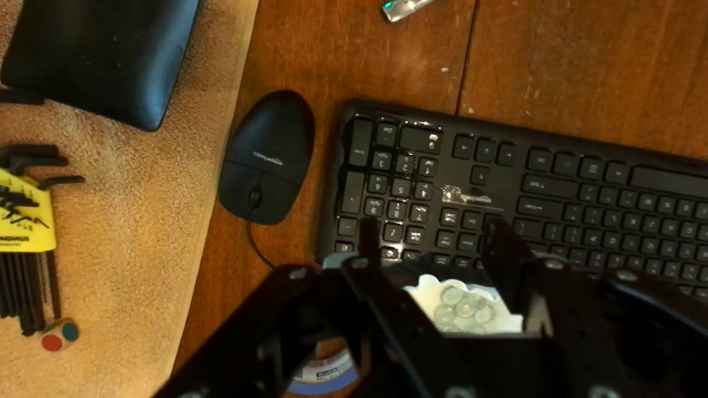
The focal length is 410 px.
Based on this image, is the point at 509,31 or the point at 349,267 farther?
the point at 509,31

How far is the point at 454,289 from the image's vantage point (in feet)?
1.207

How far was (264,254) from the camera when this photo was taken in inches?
13.52

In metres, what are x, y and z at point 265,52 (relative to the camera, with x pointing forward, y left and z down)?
(0.309, 0.070, -0.113)

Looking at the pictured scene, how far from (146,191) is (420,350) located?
0.975ft

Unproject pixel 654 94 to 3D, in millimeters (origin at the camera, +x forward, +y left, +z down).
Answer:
(348, -254, -91)

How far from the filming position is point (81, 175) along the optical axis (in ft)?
1.028

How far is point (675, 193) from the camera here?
35.7cm

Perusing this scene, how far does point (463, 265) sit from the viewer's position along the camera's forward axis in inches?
13.51

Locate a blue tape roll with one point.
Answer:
[327,385]

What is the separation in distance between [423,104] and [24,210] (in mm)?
313

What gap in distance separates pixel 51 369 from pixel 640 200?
529 mm

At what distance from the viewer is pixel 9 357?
1.128 ft

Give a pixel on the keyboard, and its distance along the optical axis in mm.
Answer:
(569, 174), 340 mm

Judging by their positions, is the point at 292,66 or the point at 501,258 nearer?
the point at 501,258

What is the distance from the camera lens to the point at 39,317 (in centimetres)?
33.1

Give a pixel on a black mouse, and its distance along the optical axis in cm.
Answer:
(269, 157), 29.7 cm

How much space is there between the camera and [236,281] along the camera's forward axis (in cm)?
34.6

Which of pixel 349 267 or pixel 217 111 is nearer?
pixel 349 267

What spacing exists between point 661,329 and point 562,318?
0.038 m
